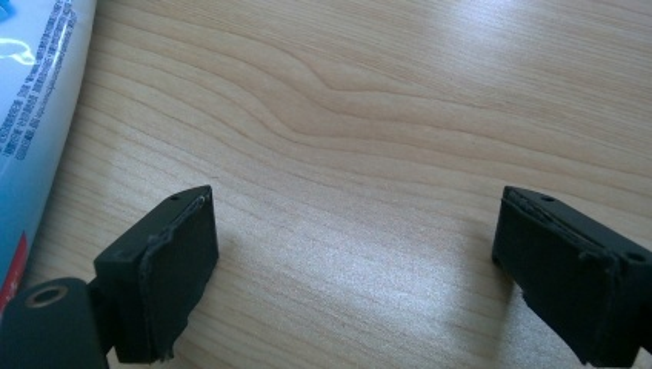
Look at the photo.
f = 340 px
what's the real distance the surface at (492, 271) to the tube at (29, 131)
144 millimetres
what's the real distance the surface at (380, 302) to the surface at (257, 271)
37 millimetres
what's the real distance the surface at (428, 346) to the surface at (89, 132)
137 millimetres
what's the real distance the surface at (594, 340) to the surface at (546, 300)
12 millimetres
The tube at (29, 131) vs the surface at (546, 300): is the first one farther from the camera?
yes
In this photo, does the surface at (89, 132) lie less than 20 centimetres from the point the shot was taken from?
yes
